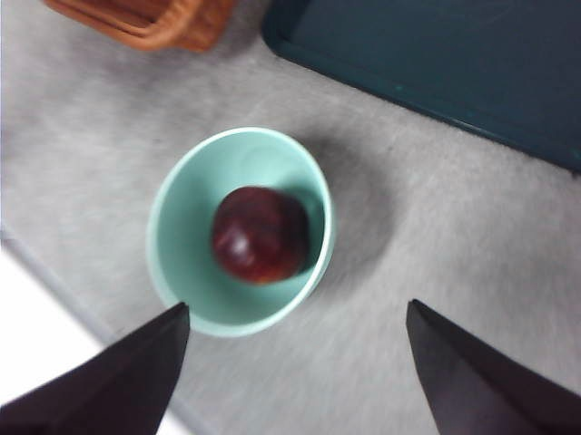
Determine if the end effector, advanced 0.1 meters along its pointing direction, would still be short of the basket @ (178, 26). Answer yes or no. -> Yes.
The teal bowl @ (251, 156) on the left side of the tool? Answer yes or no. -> Yes.
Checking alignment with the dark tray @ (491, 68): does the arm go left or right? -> right
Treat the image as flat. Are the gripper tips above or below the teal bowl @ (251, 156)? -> Below.
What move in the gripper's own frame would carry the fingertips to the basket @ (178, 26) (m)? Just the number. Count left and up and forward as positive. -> +0.08, +0.09, +0.21
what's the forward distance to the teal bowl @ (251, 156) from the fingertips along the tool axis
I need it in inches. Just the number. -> 6
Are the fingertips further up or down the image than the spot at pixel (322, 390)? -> Up.
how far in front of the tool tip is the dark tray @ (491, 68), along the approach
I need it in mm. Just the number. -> 161
